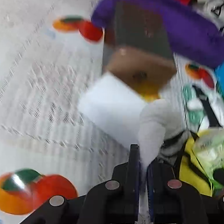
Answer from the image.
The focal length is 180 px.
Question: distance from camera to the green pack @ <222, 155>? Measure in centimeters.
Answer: Somewhere near 17.5 centimeters.

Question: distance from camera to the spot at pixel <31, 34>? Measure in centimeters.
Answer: Somewhere near 21.8 centimeters.

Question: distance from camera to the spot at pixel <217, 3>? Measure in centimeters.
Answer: Somewhere near 39.7 centimeters.

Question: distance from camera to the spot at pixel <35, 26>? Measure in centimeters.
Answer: Somewhere near 22.7 centimeters.

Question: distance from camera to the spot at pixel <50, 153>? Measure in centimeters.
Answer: Somewhere near 16.3 centimeters.

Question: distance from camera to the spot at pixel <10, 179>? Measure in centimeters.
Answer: Somewhere near 13.7 centimeters.

